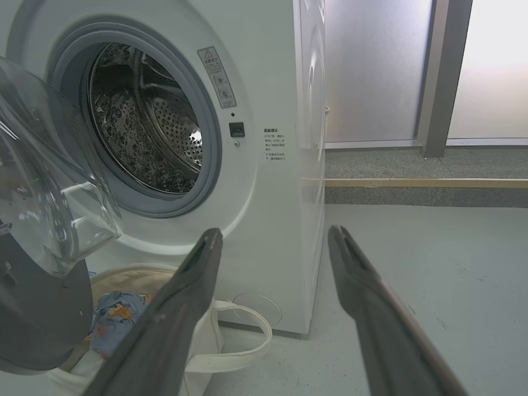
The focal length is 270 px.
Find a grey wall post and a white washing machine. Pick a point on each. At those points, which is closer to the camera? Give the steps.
Grey wall post: at (445, 36), depth: about 101.0 cm
White washing machine: at (223, 58), depth: about 37.2 cm
Comparison: 37.2 < 101.0
Answer: white washing machine
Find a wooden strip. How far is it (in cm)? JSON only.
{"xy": [453, 183], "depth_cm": 101.7}
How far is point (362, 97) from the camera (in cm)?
128.4
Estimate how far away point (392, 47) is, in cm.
116.6
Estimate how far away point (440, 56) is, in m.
1.04
